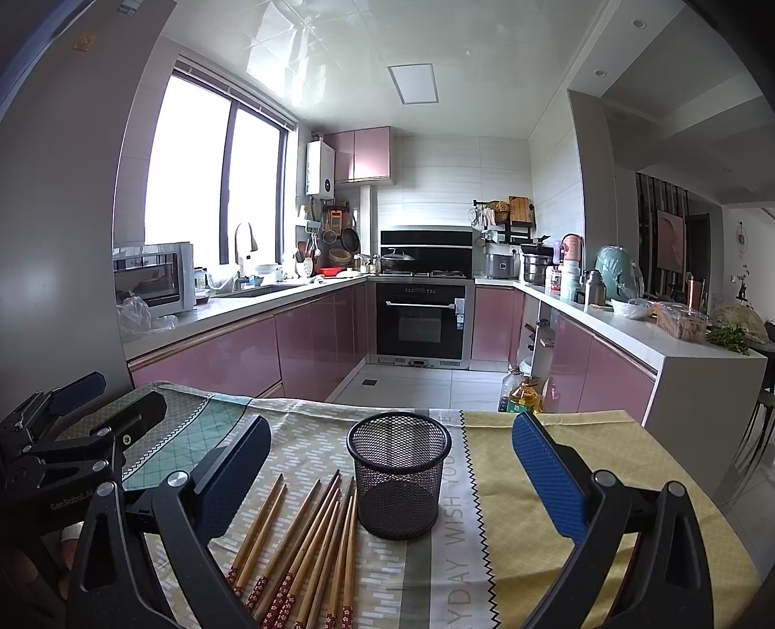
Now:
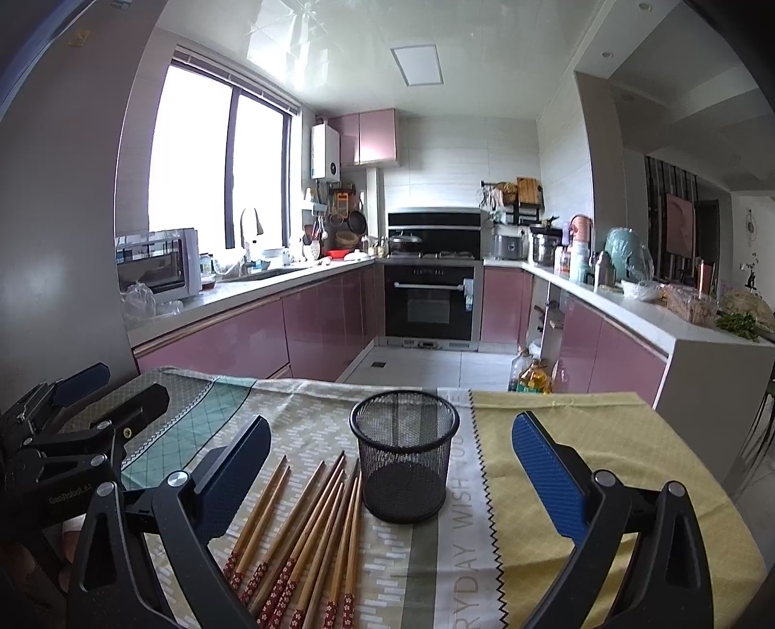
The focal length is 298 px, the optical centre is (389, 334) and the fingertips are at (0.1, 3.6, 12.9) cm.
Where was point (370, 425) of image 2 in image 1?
[365, 445]
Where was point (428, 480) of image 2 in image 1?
[422, 498]
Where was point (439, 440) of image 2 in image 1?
[431, 460]
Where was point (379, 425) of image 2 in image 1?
[374, 445]
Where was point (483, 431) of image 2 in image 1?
[474, 451]
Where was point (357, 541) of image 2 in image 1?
[354, 557]
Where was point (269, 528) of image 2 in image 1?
[267, 544]
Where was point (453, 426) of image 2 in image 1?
[446, 446]
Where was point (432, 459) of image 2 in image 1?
[425, 479]
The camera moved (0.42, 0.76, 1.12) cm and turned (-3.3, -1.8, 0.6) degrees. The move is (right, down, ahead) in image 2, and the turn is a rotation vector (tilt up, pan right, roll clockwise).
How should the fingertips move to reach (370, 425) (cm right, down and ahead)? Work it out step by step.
In image 1: (365, 445)
Lens distortion: small
Corrected for the turn = (365, 445) rotated by (3.3, 1.8, -0.6) degrees = (376, 426)
Shift in x = 376 - 370 = 6 px, too small to triangulate
Estimated depth: about 25.6 cm
Right of the camera: about -1.7 cm
Down from the camera: about 8.1 cm
Offset = (right, down, depth) - fingertips = (-1.7, 8.1, 25.6) - (0.1, 3.6, 12.9) = (-1.8, 4.5, 12.7) cm
Would the fingertips close on that exact spot? no
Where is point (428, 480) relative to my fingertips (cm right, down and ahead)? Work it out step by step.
In image 1: (422, 498)
Lens distortion: too large to triangulate
Estimated depth: about 22.0 cm
Right of the camera: about 3.2 cm
Down from the camera: about 11.8 cm
Offset = (right, down, depth) - fingertips = (3.2, 11.8, 22.0) - (0.1, 3.6, 12.9) = (3.1, 8.2, 9.1) cm
Would the fingertips close on that exact spot? no
